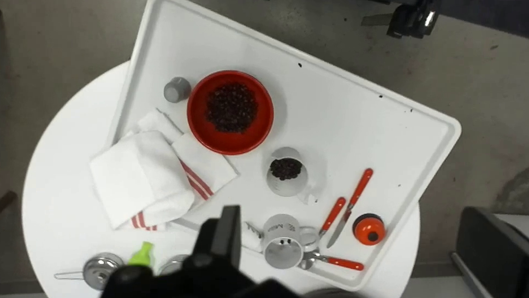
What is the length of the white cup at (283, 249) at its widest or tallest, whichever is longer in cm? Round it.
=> 12 centimetres or so.
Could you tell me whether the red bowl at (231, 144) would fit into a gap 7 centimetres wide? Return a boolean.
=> false
